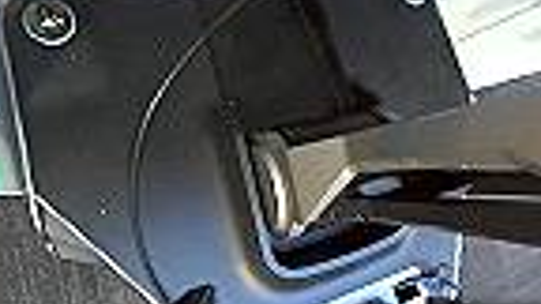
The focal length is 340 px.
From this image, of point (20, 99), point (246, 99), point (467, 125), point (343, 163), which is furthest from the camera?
point (246, 99)

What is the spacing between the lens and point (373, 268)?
45.4 cm

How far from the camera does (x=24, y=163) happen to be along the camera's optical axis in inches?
13.44

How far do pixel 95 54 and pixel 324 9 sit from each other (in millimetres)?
336

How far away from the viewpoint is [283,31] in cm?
53.5

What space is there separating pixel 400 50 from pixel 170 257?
467mm

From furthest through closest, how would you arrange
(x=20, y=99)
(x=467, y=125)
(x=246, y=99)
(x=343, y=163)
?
1. (x=246, y=99)
2. (x=20, y=99)
3. (x=343, y=163)
4. (x=467, y=125)

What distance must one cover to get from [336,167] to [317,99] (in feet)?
0.843

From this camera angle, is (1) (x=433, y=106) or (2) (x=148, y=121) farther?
(1) (x=433, y=106)

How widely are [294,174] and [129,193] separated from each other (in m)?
0.189

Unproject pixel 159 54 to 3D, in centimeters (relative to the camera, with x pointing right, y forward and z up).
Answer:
(-13.9, 42.1, 12.3)

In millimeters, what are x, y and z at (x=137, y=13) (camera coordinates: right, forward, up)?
(-169, 423, 176)

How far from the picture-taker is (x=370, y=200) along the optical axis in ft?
0.877

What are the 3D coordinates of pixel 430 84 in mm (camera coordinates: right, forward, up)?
(259, 565, 110)

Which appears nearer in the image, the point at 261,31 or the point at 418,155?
the point at 418,155

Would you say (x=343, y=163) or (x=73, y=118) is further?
(x=73, y=118)

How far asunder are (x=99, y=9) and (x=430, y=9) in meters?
0.526

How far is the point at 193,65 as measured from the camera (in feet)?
1.417

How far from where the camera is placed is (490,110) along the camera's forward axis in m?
0.164

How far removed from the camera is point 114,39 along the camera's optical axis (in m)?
0.404

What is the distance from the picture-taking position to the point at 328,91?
525mm

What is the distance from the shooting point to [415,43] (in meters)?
0.574
